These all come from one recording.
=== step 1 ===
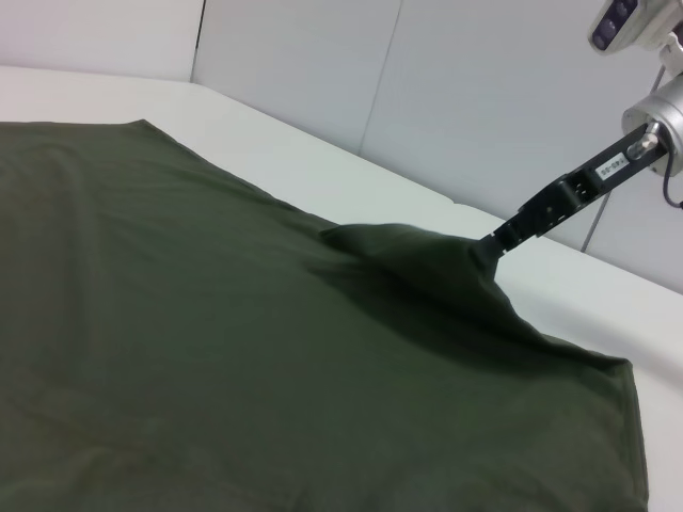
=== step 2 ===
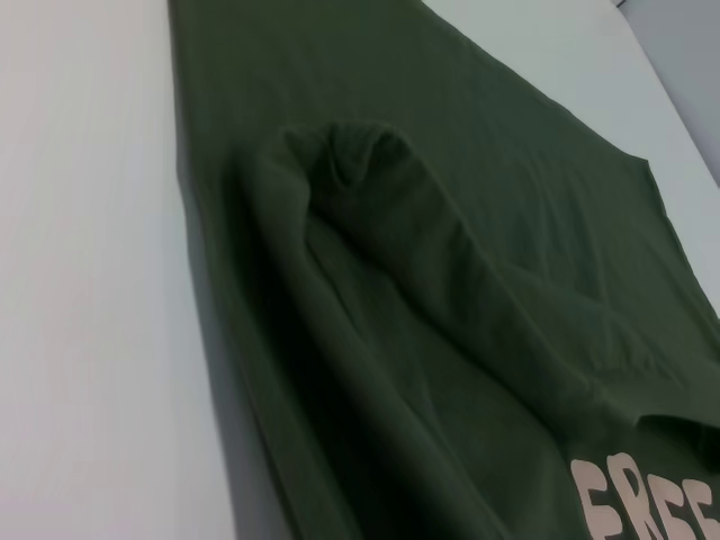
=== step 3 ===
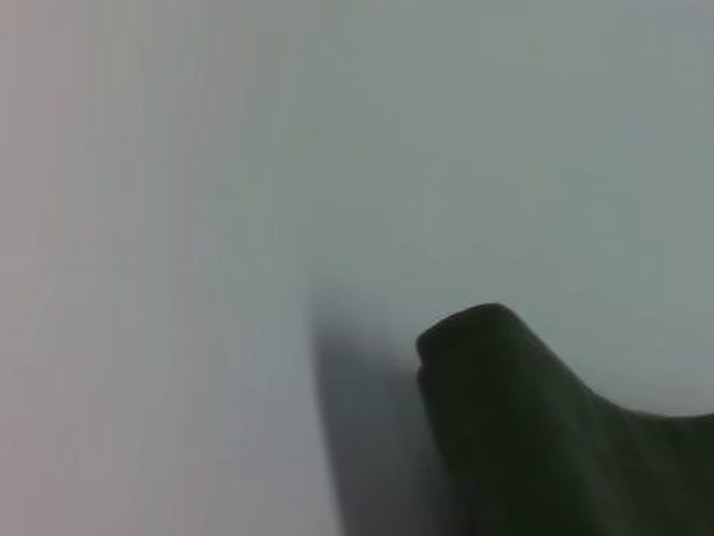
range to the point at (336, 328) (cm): 25.2
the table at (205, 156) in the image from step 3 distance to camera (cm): 24.4
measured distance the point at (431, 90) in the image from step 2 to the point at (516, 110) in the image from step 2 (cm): 11.3
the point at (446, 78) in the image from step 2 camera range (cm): 43.0
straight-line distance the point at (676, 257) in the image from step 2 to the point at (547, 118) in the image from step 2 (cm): 15.6
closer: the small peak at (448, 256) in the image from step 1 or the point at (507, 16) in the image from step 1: small peak at (448, 256) in the image from step 1
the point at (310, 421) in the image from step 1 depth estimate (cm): 35.9
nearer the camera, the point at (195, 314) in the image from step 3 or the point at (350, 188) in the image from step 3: point at (195, 314) in the image from step 3
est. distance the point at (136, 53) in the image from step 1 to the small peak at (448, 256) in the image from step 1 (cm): 75.2
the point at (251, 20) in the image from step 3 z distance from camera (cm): 27.1
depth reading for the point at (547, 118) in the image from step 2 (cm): 53.8
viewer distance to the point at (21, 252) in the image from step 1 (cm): 45.1
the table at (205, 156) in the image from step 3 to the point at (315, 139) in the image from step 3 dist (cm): 3.4
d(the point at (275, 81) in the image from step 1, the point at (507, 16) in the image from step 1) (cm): 39.0
